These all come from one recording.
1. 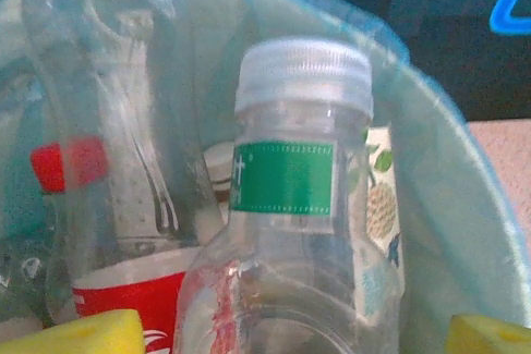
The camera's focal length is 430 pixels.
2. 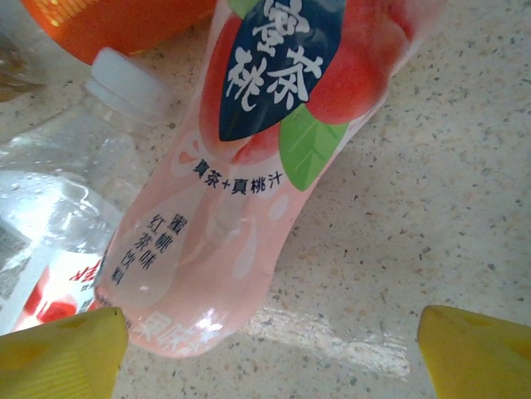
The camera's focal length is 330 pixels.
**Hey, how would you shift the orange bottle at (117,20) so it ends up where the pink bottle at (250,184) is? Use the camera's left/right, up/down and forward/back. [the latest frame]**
5.3 centimeters to the right / 6.5 centimeters down / 2.6 centimeters back.

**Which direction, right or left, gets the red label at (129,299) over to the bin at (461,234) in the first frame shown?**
Right.

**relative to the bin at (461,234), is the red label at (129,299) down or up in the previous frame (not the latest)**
Down.

